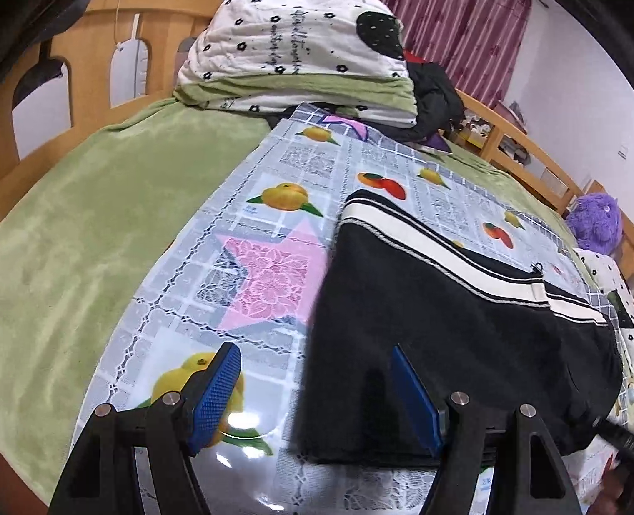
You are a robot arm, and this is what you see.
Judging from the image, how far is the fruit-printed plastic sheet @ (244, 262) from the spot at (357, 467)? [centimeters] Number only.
17.7
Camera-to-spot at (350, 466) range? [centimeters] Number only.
11.3
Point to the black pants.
(444, 324)
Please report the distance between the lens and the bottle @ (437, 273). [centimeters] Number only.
Bottle not found
